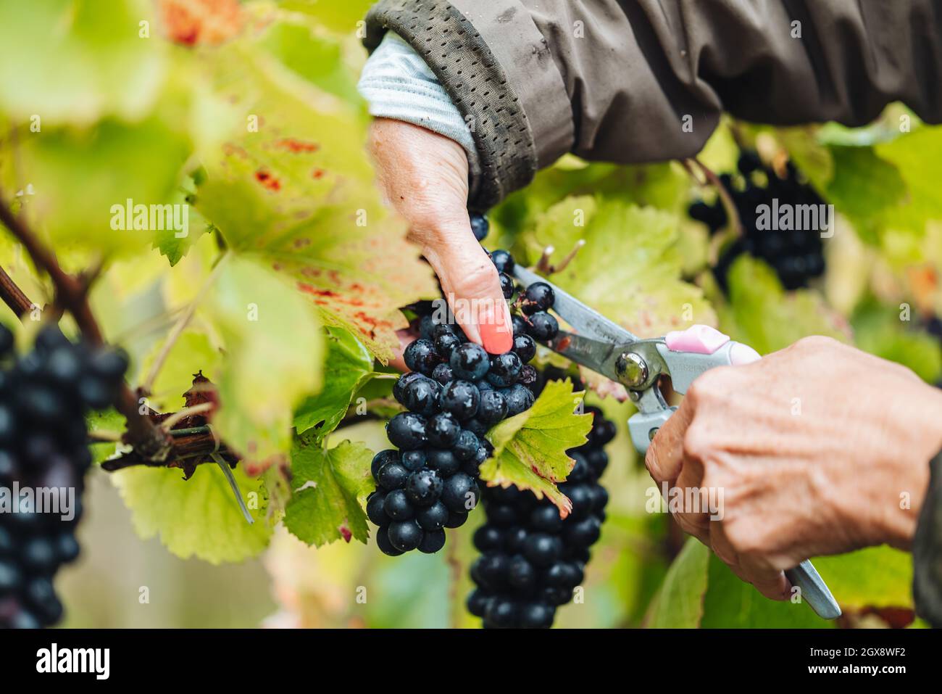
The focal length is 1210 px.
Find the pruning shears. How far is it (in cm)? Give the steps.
Pixel: (646, 392)
Opposite edges: (519, 265), (838, 616)
Apparent span = sqrt((838 - 519)^2 + (616 - 265)^2) = 474 px
Real span: about 20.4 cm
Depth = focal length * real span / apparent span = 1210 * 20.4 / 474 = 52.1 cm
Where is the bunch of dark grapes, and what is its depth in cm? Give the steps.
Pixel: (451, 418)
Opposite edges: (386, 553), (511, 257)
Apparent span = sqrt((511 - 386)^2 + (553 - 257)^2) = 321 px
Real span: about 12.8 cm
Depth = focal length * real span / apparent span = 1210 * 12.8 / 321 = 48.2 cm
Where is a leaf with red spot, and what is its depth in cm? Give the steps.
Pixel: (310, 194)
Opposite edges: (234, 44), (392, 352)
Apparent span = sqrt((392 - 234)^2 + (352 - 44)^2) = 346 px
Real span: about 12.4 cm
Depth = focal length * real span / apparent span = 1210 * 12.4 / 346 = 43.4 cm
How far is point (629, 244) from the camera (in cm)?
62.7
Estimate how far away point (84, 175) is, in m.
0.390
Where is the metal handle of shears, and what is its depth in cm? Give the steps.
Pixel: (656, 413)
Opposite edges: (664, 339), (825, 617)
Apparent span = sqrt((825 - 664)^2 + (617 - 339)^2) = 321 px
Real span: about 13.4 cm
Depth = focal length * real span / apparent span = 1210 * 13.4 / 321 = 50.5 cm
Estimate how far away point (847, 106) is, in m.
0.624
